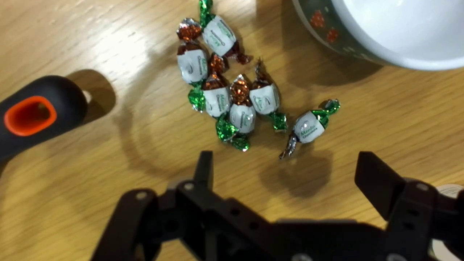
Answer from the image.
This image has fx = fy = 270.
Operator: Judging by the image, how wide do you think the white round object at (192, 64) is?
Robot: 1.9 cm
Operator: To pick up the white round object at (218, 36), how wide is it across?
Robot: 2.1 cm
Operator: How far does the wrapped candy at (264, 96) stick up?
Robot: 1.7 cm
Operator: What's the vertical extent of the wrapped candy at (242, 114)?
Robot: 1.5 cm
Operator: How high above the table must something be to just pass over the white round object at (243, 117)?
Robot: 1.5 cm
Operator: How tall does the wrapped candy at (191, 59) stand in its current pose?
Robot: 1.6 cm
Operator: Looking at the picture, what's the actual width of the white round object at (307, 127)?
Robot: 1.9 cm
